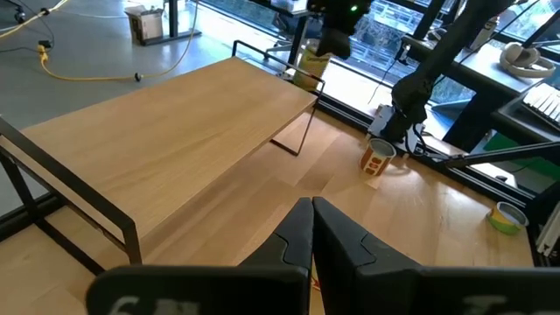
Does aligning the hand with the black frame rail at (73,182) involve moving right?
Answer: nope
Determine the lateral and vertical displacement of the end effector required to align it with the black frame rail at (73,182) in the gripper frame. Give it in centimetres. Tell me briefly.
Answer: It's 18.4 centimeters to the left and 4.1 centimeters down.
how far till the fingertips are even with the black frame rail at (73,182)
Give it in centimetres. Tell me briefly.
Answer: About 11.5 centimeters.
